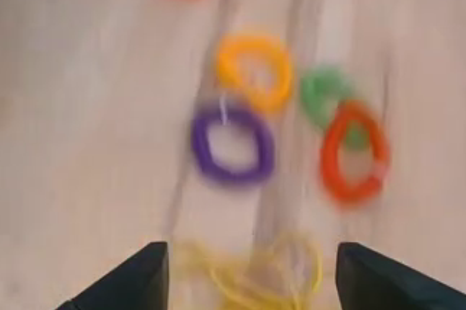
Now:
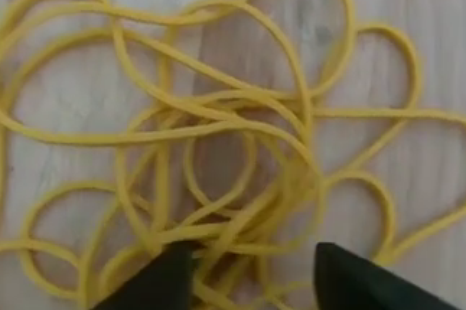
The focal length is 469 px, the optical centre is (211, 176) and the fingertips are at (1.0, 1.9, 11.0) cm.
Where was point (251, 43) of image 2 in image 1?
[272, 275]
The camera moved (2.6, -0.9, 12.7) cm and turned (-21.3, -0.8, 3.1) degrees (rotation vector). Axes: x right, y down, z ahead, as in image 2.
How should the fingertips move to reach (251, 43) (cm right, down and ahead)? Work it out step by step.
Same point in image 1: (272, 275)
Lens distortion: small
Corrected for the turn = (272, 275) rotated by (21.3, 0.8, -3.1) degrees = (279, 95)
Disparity in y = 95 - 43 = 52 px
Pixels from centre = 95 - 176 = -81 px
Depth = (focal length * move down - pixels from centre * move ahead) / disparity = (469 * (-0.9) - (-81) * 12.7) / 52 = (-422.1 - (-1028.7)) / 52 = 606.6 / 52 = 11.7 cm
Right of the camera = (x - centre x) * depth / focal length = (251 - 211) * 11.7 / 469 = 1.0 cm
Down from the camera = (y - centre y) * depth / focal length = (43 - 176) * 11.7 / 469 = -3.3 cm
From the fingertips = (right, down, depth) - fingertips = (1.0, -3.3, 11.7) - (1.0, 1.9, 11.0) = (0.0, -5.2, 0.7) cm
Would the fingertips close on that exact spot? no
